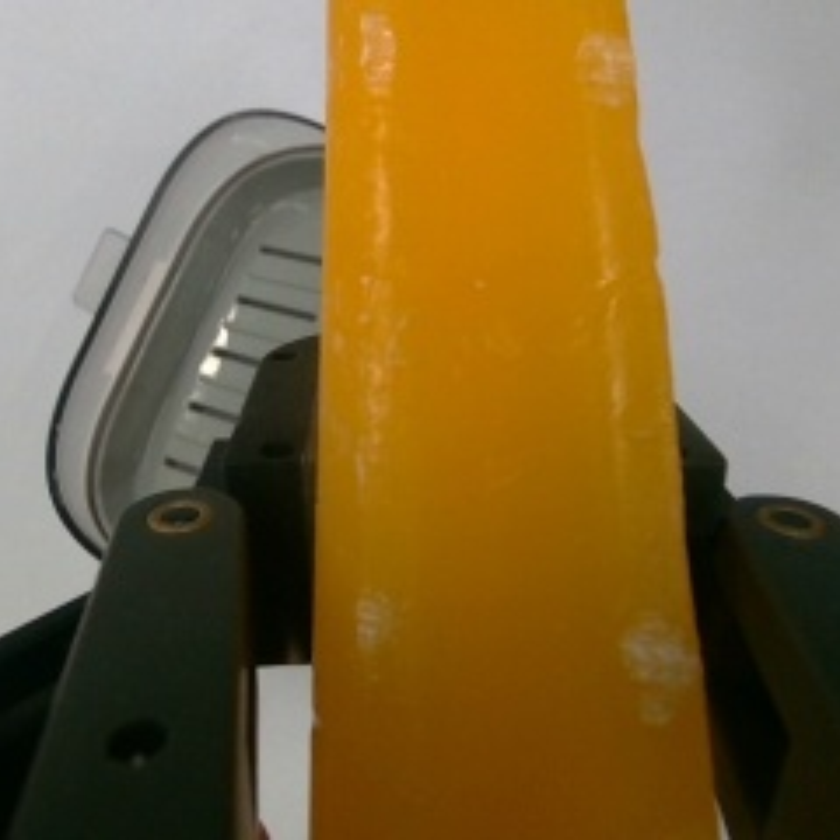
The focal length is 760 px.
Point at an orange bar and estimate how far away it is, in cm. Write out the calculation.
Position in the image: (512, 705)
Endpoints: (320, 420), (673, 420)
Size in pixels = 673 - 320 = 353 px
Physical size ~ 3.4 cm
Distance from the camera = focal length * physical size / size in pixels = 760 * 3.4 / 353 = 7.3 cm
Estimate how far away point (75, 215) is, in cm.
25.0
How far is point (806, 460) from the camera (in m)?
0.228
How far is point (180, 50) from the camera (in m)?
0.264
